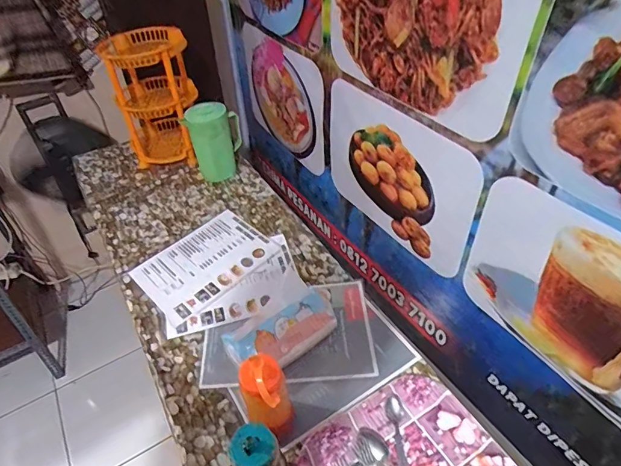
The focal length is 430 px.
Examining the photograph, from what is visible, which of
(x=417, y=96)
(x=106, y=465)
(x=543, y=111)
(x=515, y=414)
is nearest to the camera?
(x=543, y=111)

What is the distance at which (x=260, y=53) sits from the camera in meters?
1.69

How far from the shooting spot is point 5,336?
148.5 centimetres

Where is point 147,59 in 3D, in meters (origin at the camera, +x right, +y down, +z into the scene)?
(-0.417, -0.443, 1.082)

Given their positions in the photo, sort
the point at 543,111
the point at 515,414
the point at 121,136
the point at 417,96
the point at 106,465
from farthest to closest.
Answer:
1. the point at 121,136
2. the point at 106,465
3. the point at 515,414
4. the point at 417,96
5. the point at 543,111

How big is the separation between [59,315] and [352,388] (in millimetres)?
1633

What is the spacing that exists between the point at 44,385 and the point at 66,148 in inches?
35.55

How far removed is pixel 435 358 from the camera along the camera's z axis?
1414mm

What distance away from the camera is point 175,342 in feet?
2.78

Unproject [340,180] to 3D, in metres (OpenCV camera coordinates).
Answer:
(0.101, -0.183, 1.507)

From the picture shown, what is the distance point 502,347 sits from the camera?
119.7cm

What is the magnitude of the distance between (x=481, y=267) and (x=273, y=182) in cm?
114.1

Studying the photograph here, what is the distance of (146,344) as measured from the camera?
2.795 ft

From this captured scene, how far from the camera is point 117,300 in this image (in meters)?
1.98

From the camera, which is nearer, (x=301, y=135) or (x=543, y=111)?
(x=543, y=111)

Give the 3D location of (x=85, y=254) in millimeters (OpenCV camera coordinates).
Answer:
(-1069, 101, 1984)

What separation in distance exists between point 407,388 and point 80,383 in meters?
1.48

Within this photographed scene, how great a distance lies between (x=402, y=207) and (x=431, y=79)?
389 mm

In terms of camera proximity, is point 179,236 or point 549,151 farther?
point 179,236

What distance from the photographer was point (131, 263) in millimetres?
1016

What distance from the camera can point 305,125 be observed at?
61.51 inches

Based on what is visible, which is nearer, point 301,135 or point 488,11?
point 488,11

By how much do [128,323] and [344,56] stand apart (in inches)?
62.79
